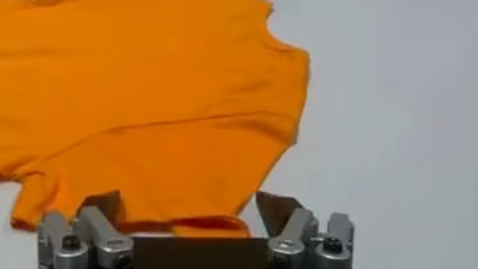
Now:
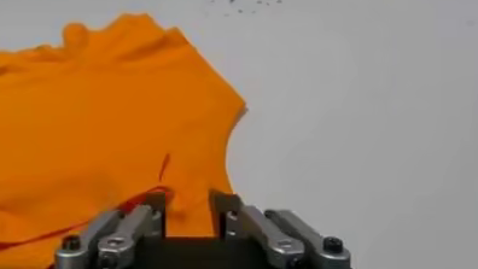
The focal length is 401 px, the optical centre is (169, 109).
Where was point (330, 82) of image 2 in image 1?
[376, 61]
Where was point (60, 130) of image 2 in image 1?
[69, 121]
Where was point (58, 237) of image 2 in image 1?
hidden
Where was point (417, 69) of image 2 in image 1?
[465, 46]
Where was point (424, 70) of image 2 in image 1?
[473, 47]
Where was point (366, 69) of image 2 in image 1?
[410, 48]
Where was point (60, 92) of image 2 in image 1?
[61, 82]
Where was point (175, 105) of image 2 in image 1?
[206, 89]
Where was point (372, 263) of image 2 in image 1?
out of view
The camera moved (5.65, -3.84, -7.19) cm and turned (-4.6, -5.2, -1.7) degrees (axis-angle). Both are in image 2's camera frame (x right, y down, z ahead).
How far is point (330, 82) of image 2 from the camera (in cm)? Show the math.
Match in image 1: (376, 61)
Lens distortion: small
Corrected for the turn = (376, 61) rotated by (4.6, 5.2, 1.7) degrees = (430, 32)
Parallax in x = 430 - 330 = 100 px
Pixels from centre = 430 - 169 = 261 px
Depth = (focal length * move right - pixels from centre * move ahead) / parallax = (401 * 5.65 - 261 * (-7.19)) / 100 = (2265.65 - (-1876.59)) / 100 = 4142.24 / 100 = 41.4 cm
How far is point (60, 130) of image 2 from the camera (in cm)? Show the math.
Match in image 1: (69, 121)
Lens distortion: small
Corrected for the turn = (69, 121) rotated by (4.6, 5.2, 1.7) degrees = (107, 86)
Parallax in x = 107 - 60 = 47 px
Pixels from centre = 107 - 169 = -62 px
Depth = (focal length * move right - pixels from centre * move ahead) / parallax = (401 * 5.65 - (-62) * (-7.19)) / 47 = (2265.65 - 445.78) / 47 = 1819.87 / 47 = 38.7 cm
